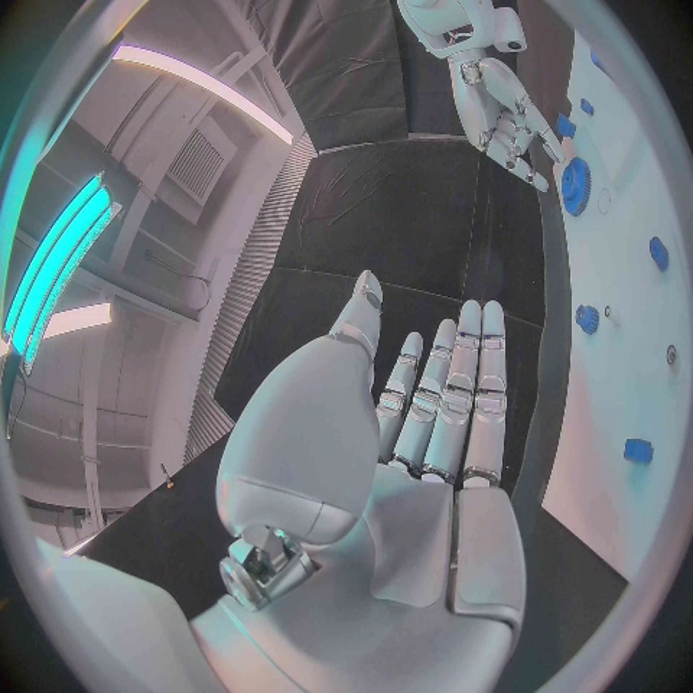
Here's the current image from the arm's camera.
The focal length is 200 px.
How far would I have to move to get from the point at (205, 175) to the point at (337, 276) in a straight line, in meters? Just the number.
1.581
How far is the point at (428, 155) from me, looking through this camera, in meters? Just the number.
0.768
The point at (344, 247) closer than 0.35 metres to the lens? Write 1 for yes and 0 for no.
0
